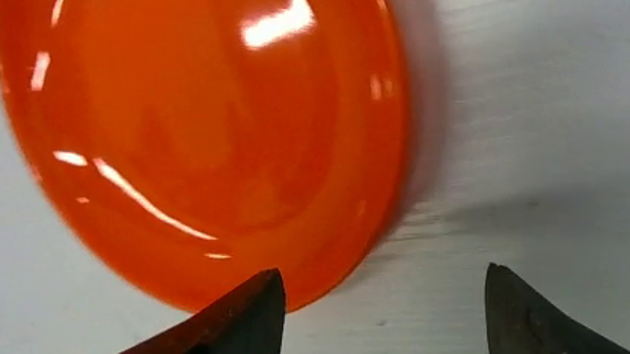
how much further forward from the jaw tips to the glossy orange plate at (199,50)
76 mm
Is the glossy orange plate at (199,50) right of the gripper or left of it?
left
